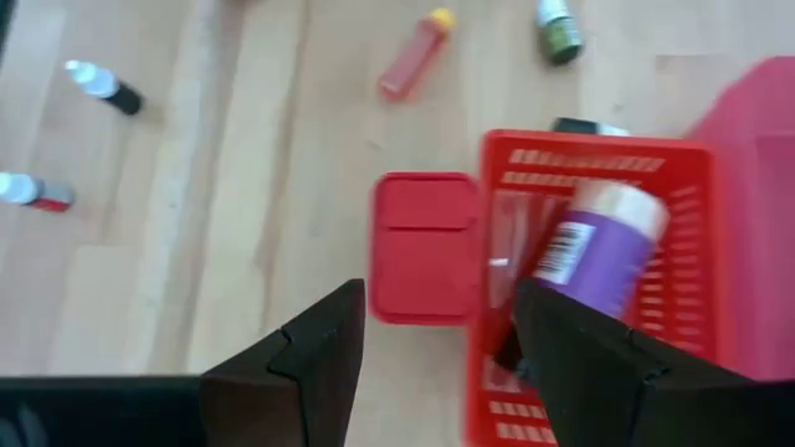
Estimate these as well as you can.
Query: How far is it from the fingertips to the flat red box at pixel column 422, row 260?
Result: 5.8 cm
